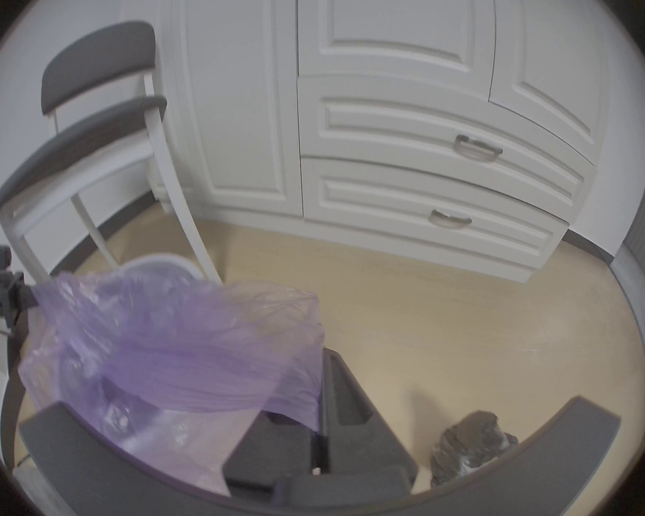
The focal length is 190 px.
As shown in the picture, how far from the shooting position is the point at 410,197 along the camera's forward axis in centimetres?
41.8

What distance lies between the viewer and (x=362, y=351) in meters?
0.350

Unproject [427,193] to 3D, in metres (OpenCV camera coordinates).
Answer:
(0.249, -0.150, 0.399)

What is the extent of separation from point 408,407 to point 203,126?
0.843m

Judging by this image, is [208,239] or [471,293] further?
[208,239]

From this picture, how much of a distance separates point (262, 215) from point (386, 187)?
0.401 m

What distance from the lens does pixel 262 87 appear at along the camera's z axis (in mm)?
327

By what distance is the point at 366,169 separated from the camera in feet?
1.336

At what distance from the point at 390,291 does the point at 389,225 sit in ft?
0.575

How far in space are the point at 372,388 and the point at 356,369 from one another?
0.047m

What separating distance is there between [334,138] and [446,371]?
1.797 ft

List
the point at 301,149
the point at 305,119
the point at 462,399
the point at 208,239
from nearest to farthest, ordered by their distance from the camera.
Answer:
the point at 462,399
the point at 305,119
the point at 301,149
the point at 208,239

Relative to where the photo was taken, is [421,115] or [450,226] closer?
[421,115]

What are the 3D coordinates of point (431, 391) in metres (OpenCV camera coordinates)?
(0.209, 0.251, 0.282)

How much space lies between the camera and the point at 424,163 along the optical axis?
1.153ft

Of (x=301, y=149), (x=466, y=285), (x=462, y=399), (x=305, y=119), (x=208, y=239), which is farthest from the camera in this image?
(x=208, y=239)

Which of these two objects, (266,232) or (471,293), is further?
(266,232)

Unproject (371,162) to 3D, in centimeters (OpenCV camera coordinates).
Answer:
(11.2, -21.4, 39.3)

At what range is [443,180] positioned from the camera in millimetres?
363

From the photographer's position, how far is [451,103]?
0.830 ft

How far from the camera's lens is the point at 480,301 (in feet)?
1.394

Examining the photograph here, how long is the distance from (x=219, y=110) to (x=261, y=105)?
0.138 metres

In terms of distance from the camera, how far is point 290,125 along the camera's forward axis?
14.99 inches
